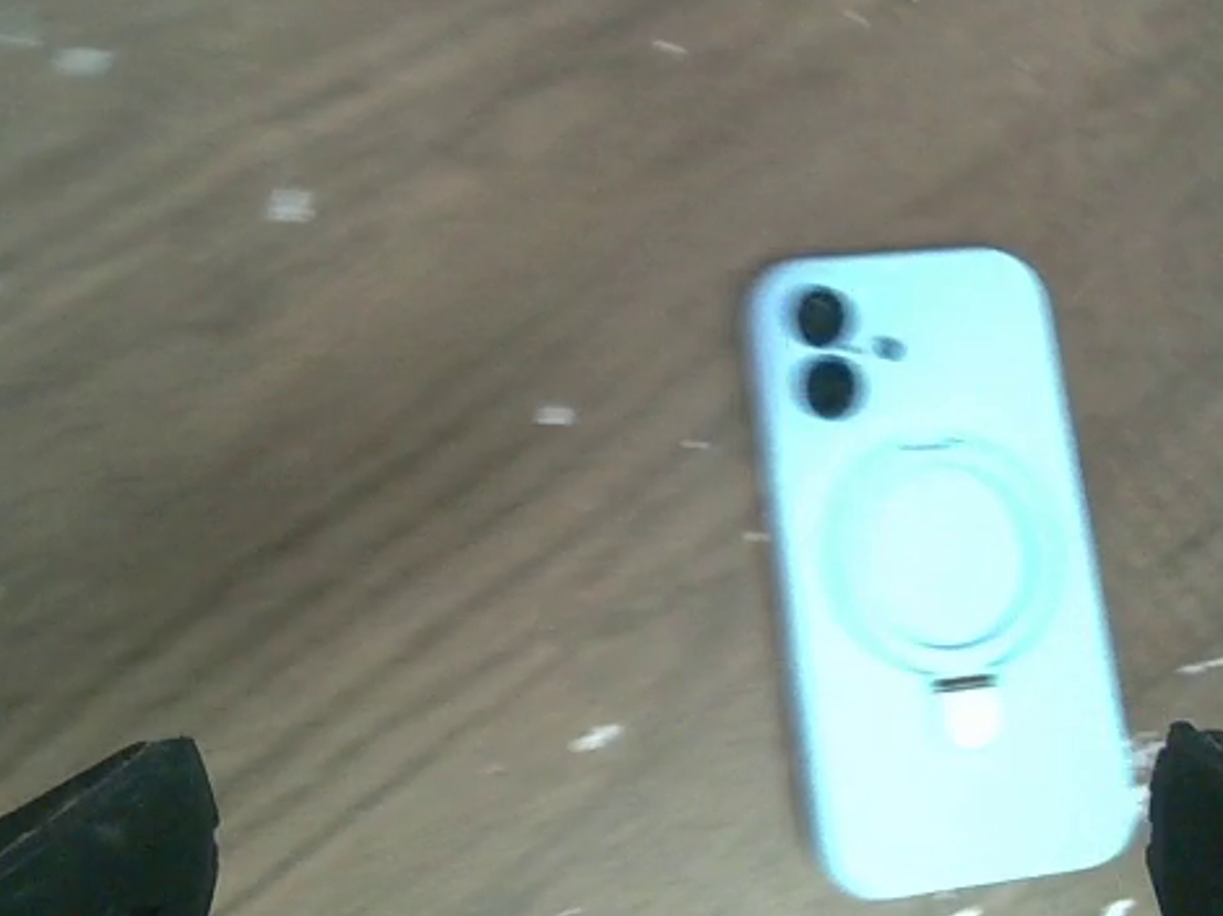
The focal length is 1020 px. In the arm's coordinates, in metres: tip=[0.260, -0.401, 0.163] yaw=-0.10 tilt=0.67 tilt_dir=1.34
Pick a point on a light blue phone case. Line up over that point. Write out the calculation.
Light blue phone case: at (956, 690)
Going straight down, the gripper lands at: (615, 715)
Offset right in the image: about 0.079 m
Offset up in the image: about 0.004 m
Image right, in the arm's axes = (cos(yaw), sin(yaw)) = (cos(-0.10), sin(-0.10)) = (0.995, -0.100)
Image up, in the arm's axes = (-sin(yaw), cos(yaw)) = (0.100, 0.995)
Move = offset right * image right + offset up * image up = 0.079 * (0.995, -0.100) + 0.004 * (0.100, 0.995) = (0.079, -0.004) m
Target = tip + move = (0.260, -0.401) + (0.079, -0.004) = (0.339, -0.405) m
Distance to move = sqrt(0.079^2 + (-0.004)^2) = 0.079 m
Lined up before the move (within 0.02 m)? 0.079 >= 0.02, so no
